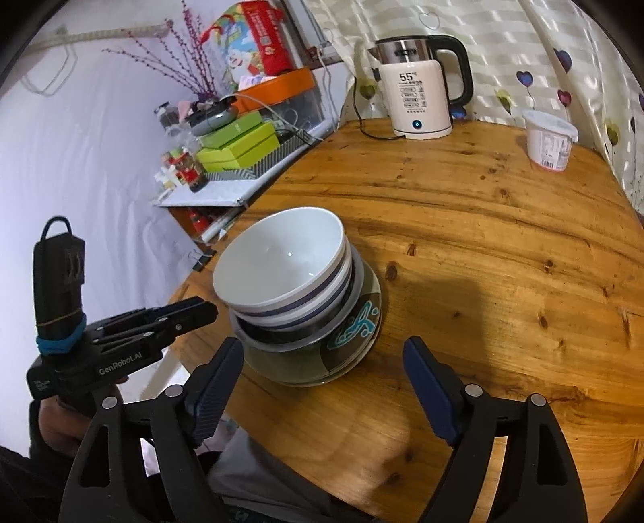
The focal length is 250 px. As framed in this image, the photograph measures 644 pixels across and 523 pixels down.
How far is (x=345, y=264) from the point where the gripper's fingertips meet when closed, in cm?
6.5

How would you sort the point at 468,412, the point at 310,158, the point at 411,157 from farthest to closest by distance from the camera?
the point at 310,158 > the point at 411,157 > the point at 468,412

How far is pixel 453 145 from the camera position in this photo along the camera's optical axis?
1.306 ft

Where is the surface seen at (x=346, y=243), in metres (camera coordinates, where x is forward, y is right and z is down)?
(0.179, 0.018, -0.022)

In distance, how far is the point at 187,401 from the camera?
6.9cm

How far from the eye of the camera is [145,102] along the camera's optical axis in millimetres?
696

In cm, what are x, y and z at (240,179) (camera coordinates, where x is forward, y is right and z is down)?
(60.9, -21.9, -25.4)

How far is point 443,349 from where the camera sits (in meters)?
0.190

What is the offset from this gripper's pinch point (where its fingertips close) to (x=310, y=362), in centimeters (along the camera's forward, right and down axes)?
(6.4, -1.0, 3.6)

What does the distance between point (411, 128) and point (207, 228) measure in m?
0.930

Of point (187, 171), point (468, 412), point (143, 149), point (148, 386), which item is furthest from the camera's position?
point (148, 386)

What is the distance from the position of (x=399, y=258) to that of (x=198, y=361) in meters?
0.277

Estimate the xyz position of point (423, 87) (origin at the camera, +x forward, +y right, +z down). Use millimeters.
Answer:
(356, 202, -367)

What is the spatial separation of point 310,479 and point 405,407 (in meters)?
0.101

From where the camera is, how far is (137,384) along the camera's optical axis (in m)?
1.021

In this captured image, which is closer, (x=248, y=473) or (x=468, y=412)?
(x=468, y=412)

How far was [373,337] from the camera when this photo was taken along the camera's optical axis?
20.6 cm

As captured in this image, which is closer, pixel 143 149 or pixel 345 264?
pixel 345 264

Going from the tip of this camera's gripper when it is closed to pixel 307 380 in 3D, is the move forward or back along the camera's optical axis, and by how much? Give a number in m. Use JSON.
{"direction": "forward", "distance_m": 0.054}

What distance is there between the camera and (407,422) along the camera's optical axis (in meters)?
0.163

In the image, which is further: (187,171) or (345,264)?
(187,171)

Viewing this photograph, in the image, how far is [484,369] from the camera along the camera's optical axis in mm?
164

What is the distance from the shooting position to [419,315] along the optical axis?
0.721 feet

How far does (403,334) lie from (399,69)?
480 mm

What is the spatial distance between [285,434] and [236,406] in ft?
0.213

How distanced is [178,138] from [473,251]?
39.74 inches

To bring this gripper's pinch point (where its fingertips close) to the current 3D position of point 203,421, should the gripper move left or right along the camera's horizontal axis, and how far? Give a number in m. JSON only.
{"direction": "left", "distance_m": 0.042}
